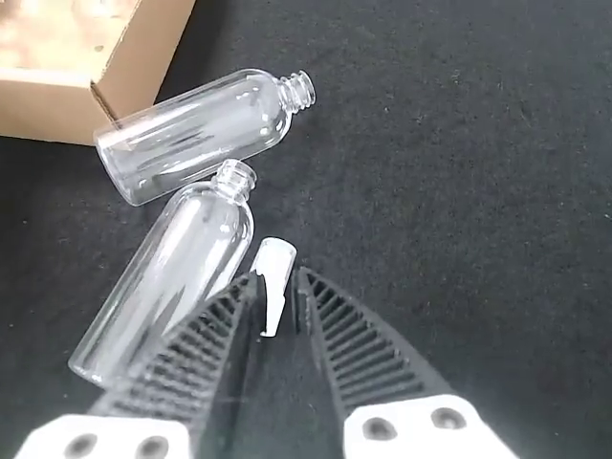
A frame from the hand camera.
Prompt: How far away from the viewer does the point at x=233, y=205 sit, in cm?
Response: 18.3 centimeters

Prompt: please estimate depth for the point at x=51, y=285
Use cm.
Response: 21.4 centimeters

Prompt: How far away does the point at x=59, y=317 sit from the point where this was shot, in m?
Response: 0.207 meters

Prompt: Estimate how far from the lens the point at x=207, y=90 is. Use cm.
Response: 21.8 centimeters

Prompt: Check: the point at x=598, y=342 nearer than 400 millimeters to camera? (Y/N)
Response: Y

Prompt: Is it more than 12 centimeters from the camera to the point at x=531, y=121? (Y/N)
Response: Y

